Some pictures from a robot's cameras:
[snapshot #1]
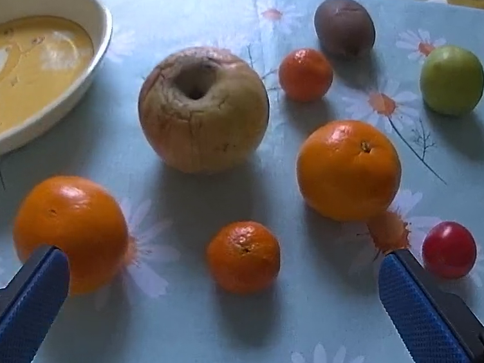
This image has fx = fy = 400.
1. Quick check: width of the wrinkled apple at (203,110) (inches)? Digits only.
2.7
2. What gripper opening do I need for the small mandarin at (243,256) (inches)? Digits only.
1.4
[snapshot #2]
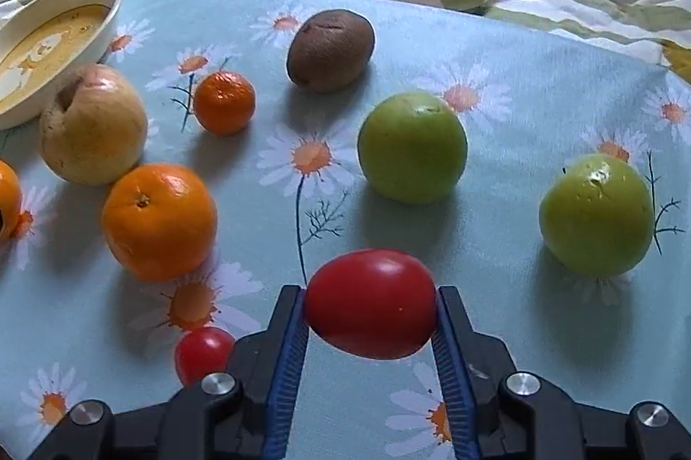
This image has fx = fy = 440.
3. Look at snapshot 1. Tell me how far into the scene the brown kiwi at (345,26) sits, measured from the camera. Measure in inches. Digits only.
11.4
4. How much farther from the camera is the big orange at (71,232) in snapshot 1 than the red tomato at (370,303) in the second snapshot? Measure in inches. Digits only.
2.4
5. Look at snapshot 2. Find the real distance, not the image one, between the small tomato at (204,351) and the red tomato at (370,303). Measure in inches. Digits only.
3.8
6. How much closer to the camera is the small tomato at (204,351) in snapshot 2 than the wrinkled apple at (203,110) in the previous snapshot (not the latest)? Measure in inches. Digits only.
1.4
